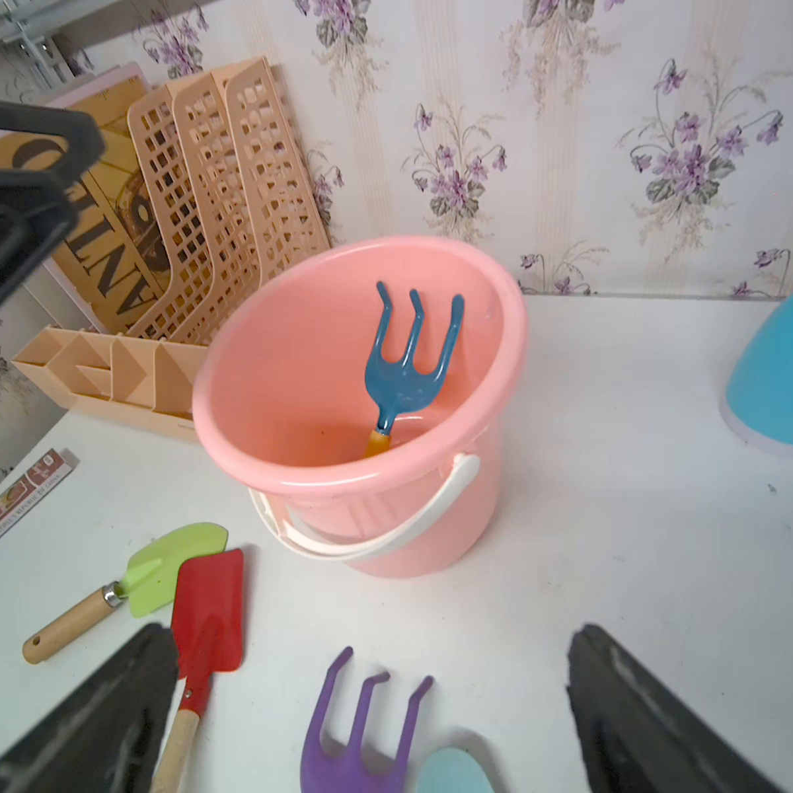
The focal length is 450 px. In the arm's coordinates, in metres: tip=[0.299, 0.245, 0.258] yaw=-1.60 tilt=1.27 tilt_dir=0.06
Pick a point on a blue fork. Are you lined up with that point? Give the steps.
Blue fork: at (404, 392)
Where the gripper would land if lowered vertically: below the image
Offset right in the image ~ -0.011 m
Offset up in the image ~ 0.236 m
Image right, in the arm's axes = (cos(yaw), sin(yaw)) = (cos(-1.60), sin(-1.60)) = (-0.029, -1.000)
Image up, in the arm's axes = (-sin(yaw), cos(yaw)) = (1.000, -0.029)
Move = offset right * image right + offset up * image up = -0.011 * (-0.029, -1.000) + 0.236 * (1.000, -0.029) = (0.236, 0.004) m
Target = tip + move = (0.299, 0.245) + (0.236, 0.004) = (0.535, 0.249) m
Distance to move = sqrt(0.236**2 + 0.004**2) = 0.236 m
Lined up (within 0.02 m)? 0.236 >= 0.02, so no
